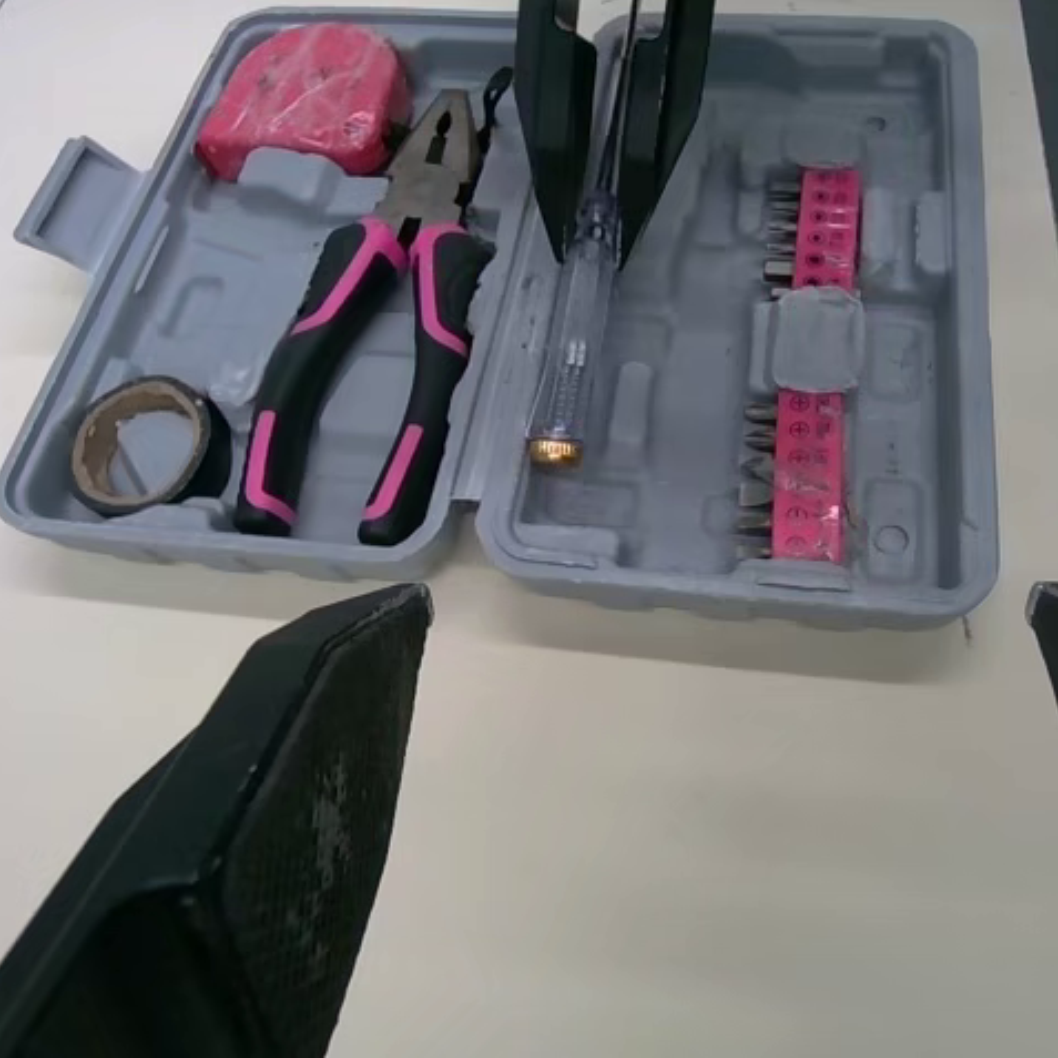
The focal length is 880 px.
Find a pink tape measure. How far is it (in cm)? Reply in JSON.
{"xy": [300, 103], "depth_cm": 27.0}
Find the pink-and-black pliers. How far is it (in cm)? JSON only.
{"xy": [316, 349], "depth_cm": 23.2}
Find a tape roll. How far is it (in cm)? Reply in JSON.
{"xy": [143, 442], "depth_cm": 23.1}
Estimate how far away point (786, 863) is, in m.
0.19
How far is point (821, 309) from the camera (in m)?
0.23
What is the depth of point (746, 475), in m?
0.22
